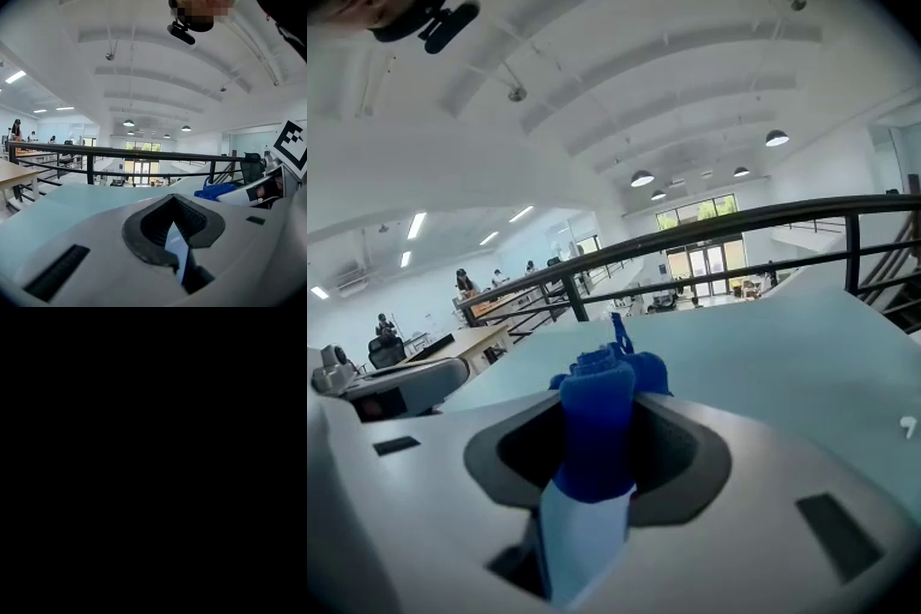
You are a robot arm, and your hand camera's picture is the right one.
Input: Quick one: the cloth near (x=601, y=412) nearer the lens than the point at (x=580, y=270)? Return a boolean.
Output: true
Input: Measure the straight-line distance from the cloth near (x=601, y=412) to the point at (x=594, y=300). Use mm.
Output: 936
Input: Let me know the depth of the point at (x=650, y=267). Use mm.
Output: 7257
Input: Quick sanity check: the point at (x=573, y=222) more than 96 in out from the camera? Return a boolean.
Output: true
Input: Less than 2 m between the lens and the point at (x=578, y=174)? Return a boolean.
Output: false
